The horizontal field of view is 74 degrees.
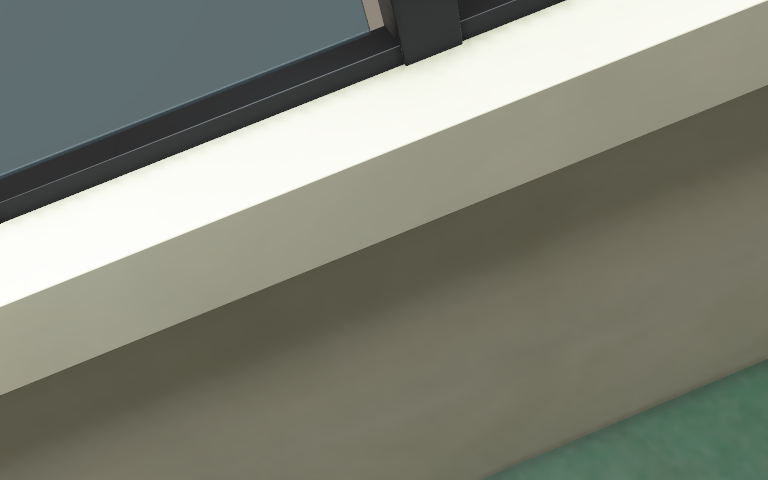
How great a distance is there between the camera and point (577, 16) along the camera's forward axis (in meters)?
0.477

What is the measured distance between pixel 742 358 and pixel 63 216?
4.454ft

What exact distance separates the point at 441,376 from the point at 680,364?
24.02 inches

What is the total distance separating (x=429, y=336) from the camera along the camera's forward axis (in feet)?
2.319

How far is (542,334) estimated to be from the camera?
80.2 centimetres

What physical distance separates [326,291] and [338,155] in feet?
0.652

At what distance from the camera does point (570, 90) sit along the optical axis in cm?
43.0

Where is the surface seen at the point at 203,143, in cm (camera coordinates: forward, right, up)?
(49.0, -17.3, 9.3)

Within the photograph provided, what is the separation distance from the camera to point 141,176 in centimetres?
47.9

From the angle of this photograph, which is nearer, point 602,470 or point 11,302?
point 11,302

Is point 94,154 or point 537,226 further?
point 537,226

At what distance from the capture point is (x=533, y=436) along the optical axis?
1.115 metres

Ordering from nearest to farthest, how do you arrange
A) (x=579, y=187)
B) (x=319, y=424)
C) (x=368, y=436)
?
(x=579, y=187) < (x=319, y=424) < (x=368, y=436)

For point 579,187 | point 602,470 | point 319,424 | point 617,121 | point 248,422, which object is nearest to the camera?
point 617,121

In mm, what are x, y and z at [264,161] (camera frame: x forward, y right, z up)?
(447, -105, 69)

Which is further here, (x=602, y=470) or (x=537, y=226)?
(x=602, y=470)

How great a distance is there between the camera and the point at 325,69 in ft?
1.592

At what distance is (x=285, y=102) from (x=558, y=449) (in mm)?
1092

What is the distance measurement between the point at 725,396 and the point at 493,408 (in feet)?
2.165

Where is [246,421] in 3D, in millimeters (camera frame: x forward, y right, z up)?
(717, -193, -255)

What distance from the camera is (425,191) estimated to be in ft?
1.510

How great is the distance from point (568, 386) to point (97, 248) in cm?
85.8

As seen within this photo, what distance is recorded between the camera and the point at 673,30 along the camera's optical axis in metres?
0.428
